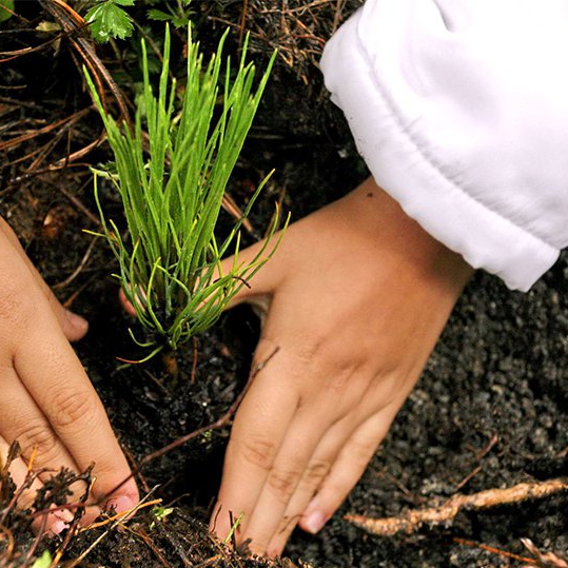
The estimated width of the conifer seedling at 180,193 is 0.076 m.
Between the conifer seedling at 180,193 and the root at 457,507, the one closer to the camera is the conifer seedling.
